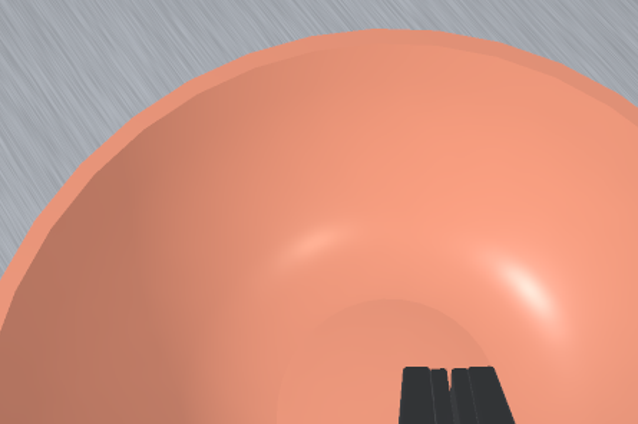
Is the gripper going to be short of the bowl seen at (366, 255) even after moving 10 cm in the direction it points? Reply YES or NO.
NO

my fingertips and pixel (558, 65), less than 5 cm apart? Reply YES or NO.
NO

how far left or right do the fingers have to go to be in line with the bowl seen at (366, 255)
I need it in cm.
Left by 1.4 cm

